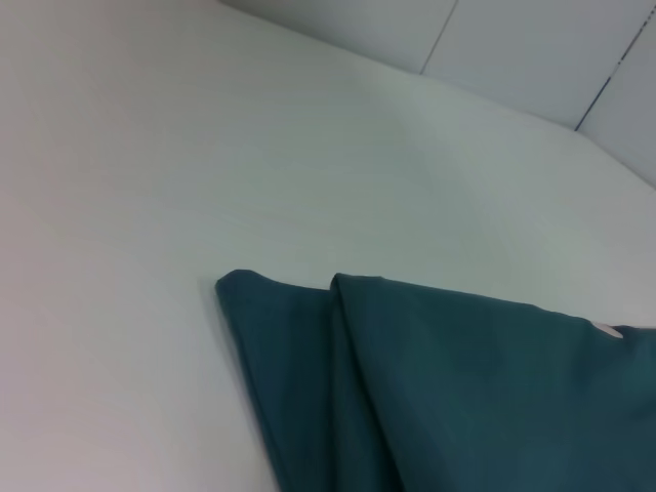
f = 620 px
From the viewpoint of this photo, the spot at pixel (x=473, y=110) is 1017 millimetres away.
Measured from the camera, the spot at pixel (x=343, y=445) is 274 millimetres away.
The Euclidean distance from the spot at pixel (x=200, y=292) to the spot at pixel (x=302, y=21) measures 722 millimetres.
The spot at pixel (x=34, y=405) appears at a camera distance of 232 millimetres.
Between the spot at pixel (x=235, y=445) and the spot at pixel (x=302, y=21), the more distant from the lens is the spot at pixel (x=302, y=21).
